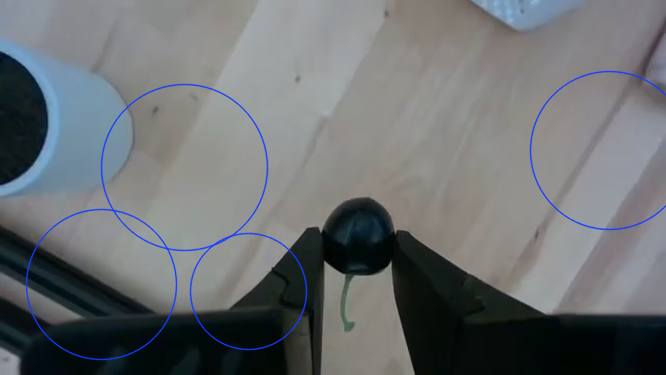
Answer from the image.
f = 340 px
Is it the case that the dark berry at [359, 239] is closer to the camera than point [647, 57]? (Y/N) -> Y
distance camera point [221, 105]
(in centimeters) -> 26.4 centimeters
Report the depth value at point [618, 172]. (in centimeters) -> 25.8 centimeters
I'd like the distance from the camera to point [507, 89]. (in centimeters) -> 25.8 centimeters
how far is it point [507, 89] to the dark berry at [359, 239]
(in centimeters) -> 23.0 centimeters
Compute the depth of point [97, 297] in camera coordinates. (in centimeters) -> 25.7 centimeters
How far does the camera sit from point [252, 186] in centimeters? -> 26.7 centimeters
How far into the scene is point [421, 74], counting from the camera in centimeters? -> 25.9 centimeters
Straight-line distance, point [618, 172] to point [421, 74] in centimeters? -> 17.1 centimeters
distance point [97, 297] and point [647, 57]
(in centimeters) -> 45.9 centimeters
